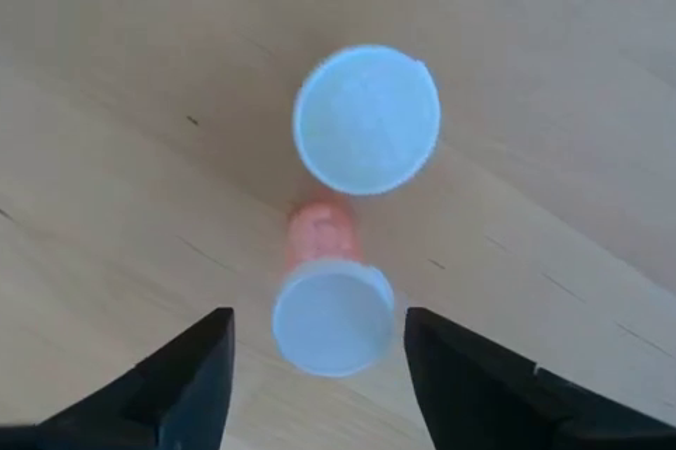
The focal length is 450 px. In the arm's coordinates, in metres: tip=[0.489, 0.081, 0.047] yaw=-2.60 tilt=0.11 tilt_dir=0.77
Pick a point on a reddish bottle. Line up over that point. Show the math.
Reddish bottle: pixel (333, 321)
Where the gripper would land: (323, 324)
Offset right in the image: about 0.001 m
Offset up in the image: about 0.012 m
Image right, in the arm's axes = (cos(yaw), sin(yaw)) = (cos(-2.60), sin(-2.60)) = (-0.857, -0.516)
Image up, in the arm's axes = (-sin(yaw), cos(yaw)) = (0.516, -0.857)
Move = offset right * image right + offset up * image up = 0.001 * (-0.857, -0.516) + 0.012 * (0.516, -0.857) = (0.005, -0.011) m
New position = tip + move = (0.489, 0.081) + (0.005, -0.011) = (0.494, 0.070) m
Distance to move = sqrt(0.005^2 + (-0.011)^2) = 0.012 m
Lined up already (within 0.02 m)? 0.012 < 0.02, so yes
